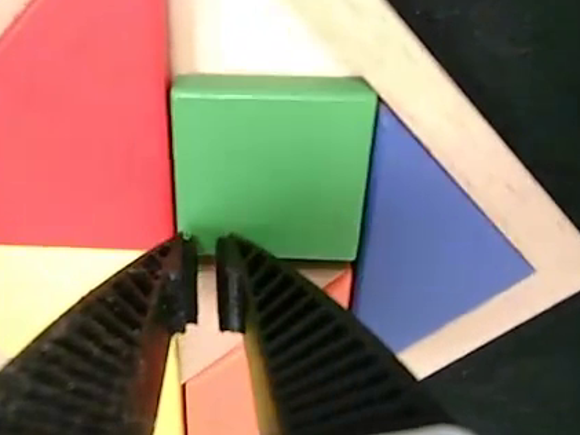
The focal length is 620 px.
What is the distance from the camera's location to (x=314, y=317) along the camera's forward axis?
0.105 metres

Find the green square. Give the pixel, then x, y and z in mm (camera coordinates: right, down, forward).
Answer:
[273,165], at (-3, -10, 117)

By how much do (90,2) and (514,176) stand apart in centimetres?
8.3

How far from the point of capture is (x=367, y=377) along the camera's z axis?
0.095m

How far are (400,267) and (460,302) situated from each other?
16 mm

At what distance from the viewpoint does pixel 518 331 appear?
152 mm

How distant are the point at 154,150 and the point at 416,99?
4.9 cm

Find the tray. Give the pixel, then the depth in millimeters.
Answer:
(495, 186), 123 millimeters

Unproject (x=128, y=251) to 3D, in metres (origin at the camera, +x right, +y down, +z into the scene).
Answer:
(-0.033, 0.007, 0.129)

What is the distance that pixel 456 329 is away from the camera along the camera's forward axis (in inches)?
5.61

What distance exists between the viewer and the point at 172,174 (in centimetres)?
12.0

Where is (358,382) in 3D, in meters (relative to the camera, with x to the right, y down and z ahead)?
(0.010, 0.024, 0.094)

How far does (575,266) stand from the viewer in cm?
13.4

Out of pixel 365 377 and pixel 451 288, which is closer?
pixel 365 377

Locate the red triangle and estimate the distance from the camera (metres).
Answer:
(42, 114), 0.110 metres

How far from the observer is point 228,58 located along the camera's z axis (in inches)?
4.41

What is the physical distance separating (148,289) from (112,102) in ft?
0.113

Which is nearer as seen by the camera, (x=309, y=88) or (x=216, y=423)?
(x=309, y=88)

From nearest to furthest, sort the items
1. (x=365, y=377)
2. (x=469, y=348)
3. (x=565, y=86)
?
1. (x=365, y=377)
2. (x=565, y=86)
3. (x=469, y=348)

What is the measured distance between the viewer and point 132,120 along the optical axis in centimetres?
11.2
